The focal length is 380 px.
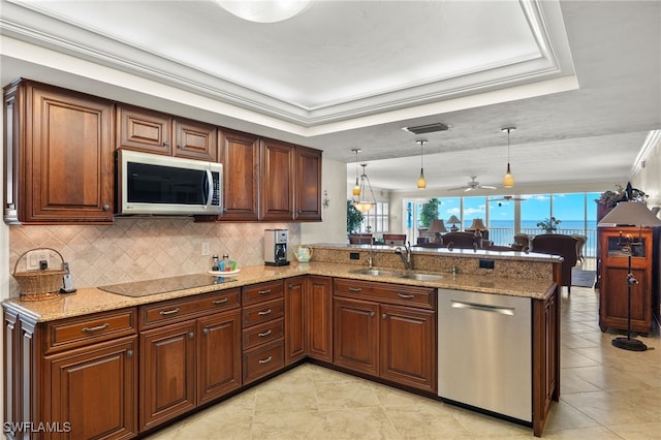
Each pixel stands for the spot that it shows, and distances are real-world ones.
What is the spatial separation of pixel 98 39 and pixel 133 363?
1.88 m

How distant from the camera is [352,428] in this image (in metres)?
2.52

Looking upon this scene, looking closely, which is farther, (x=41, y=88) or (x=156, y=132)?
(x=156, y=132)

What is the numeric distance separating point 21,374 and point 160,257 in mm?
1205

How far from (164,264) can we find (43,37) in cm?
178

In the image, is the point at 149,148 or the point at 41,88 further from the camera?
the point at 149,148

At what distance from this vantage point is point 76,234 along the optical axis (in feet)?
8.63

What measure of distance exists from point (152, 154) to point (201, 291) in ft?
3.42

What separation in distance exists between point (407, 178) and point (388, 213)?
435 cm

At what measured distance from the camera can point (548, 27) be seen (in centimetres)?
187

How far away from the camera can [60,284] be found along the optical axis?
243 cm

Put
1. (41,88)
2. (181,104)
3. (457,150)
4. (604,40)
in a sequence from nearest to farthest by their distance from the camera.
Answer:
(604,40)
(41,88)
(181,104)
(457,150)

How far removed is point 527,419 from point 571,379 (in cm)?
109

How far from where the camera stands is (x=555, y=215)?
36.5ft

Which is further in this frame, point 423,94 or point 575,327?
point 575,327

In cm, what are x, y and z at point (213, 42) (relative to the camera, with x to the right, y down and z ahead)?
(-73, -110, 237)

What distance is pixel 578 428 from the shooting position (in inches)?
98.0

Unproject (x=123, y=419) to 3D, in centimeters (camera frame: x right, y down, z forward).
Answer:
(-123, 119, 226)

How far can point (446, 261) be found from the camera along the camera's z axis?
3393 millimetres

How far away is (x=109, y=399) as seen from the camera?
220 centimetres

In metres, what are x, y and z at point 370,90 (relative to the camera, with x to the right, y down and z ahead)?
(0.33, -1.09, 3.19)

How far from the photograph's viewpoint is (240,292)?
297cm

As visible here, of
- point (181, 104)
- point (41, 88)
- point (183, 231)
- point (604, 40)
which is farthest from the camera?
point (183, 231)
